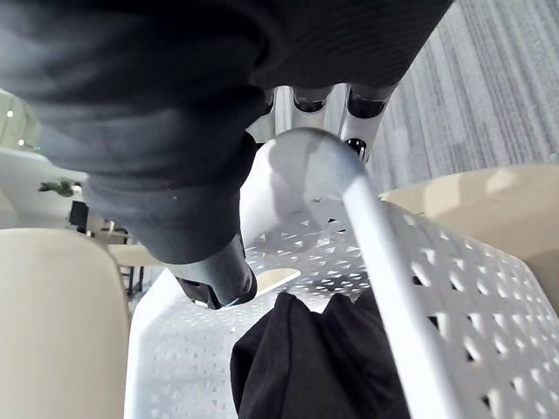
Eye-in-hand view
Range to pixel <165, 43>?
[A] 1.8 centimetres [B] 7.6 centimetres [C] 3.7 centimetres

[C] 3.7 centimetres

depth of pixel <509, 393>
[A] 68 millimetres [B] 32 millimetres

[A] 68 millimetres

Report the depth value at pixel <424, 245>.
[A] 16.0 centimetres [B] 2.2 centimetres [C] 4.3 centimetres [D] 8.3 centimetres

[D] 8.3 centimetres

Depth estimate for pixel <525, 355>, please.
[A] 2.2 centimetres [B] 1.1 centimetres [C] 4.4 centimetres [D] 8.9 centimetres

[D] 8.9 centimetres

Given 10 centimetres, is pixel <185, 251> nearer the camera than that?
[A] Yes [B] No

[A] Yes

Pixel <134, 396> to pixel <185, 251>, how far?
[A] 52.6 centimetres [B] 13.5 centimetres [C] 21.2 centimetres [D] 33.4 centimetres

[C] 21.2 centimetres

